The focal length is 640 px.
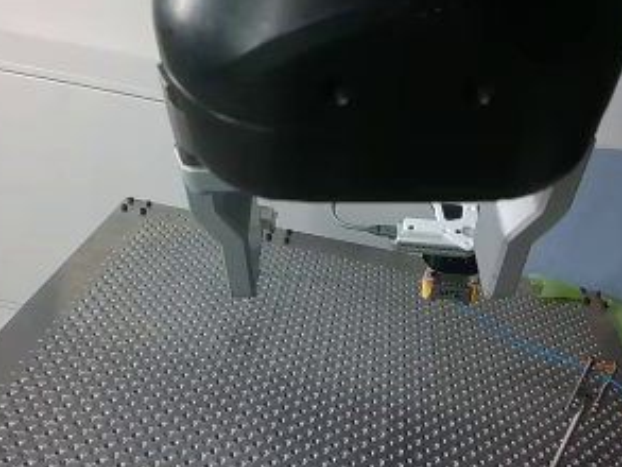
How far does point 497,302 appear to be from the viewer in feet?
3.263

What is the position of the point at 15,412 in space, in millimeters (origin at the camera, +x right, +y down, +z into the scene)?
(-295, 180, 650)

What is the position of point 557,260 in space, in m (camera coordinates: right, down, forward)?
(0.439, 0.047, 1.143)

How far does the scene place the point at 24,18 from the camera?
61.60 inches

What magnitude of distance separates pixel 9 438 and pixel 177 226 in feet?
1.560

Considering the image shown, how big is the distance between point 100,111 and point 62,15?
0.248 metres

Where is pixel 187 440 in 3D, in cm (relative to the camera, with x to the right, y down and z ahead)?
(-12.5, 21.0, 65.3)

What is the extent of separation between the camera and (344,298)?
3.062ft

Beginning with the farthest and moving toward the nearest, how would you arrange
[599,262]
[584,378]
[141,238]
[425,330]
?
[599,262], [141,238], [425,330], [584,378]

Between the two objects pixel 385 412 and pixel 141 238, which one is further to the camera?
pixel 141 238

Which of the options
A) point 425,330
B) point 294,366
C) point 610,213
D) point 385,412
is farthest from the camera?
point 610,213

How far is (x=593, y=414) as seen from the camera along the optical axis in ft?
2.590

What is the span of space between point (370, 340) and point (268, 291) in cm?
16.5

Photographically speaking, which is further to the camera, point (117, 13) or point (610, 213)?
point (117, 13)

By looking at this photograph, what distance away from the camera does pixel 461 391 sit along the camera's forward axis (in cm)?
79.0

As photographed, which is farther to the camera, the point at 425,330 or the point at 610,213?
the point at 610,213

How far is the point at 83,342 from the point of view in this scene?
0.759 m

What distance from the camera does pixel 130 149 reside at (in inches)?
61.38

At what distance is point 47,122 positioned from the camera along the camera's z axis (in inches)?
61.29

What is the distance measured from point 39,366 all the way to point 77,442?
12.4cm

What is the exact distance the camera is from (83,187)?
162.9 centimetres

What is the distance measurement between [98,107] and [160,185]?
22.7cm

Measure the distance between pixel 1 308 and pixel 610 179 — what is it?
1.643 metres
